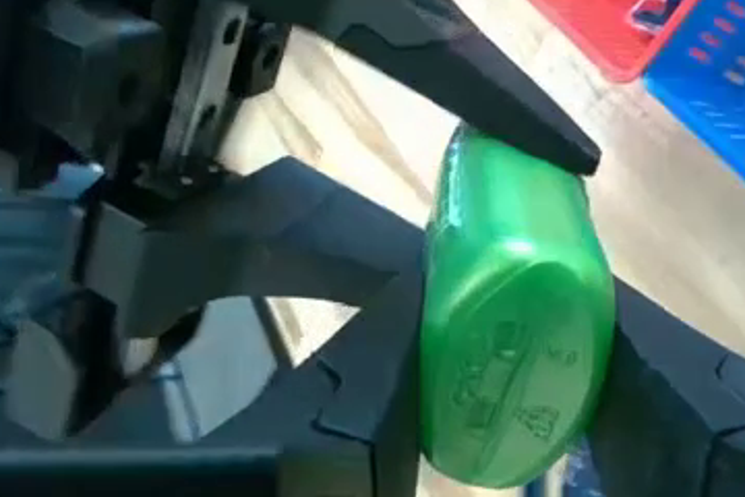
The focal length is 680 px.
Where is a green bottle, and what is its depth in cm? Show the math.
Location: (520, 282)
Opposite edges: (424, 304), (612, 315)
Size in pixels = √((612 − 424)² + (315 − 304)²) = 188 px
Real size ≈ 2.3 cm
Distance from the camera = focal length × real size ÷ size in pixels = 680 × 2.3 ÷ 188 = 8.3 cm
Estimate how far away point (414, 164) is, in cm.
42.9
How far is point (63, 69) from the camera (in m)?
0.115
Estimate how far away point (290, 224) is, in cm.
14.2
